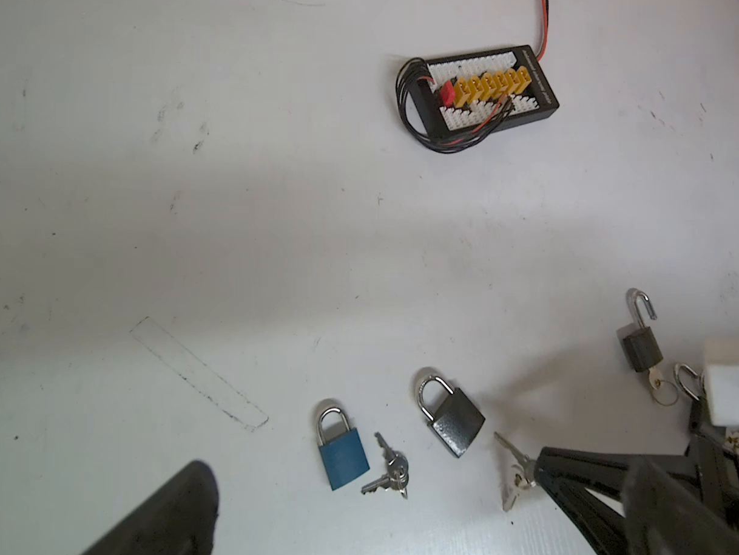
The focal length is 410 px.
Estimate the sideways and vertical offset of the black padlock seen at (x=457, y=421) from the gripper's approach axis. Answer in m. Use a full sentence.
The alignment correction needed for the black padlock seen at (x=457, y=421) in the end effector's frame is 0.026 meters to the right and 0.128 meters down.
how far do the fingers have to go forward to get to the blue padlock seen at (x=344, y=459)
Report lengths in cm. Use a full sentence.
The forward offset of the blue padlock seen at (x=344, y=459) from the gripper's fingertips along the gripper's pointing direction is 10.4 centimeters.
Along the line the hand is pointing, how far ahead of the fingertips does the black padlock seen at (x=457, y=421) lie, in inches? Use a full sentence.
Along the gripper's pointing direction, the black padlock seen at (x=457, y=421) lies ahead of the fingertips by 5.3 inches.
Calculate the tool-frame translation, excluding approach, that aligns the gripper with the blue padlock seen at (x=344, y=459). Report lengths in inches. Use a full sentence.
The in-plane displacement from the gripper axis to the blue padlock seen at (x=344, y=459) amounts to 1.7 inches to the left and 4.9 inches down.
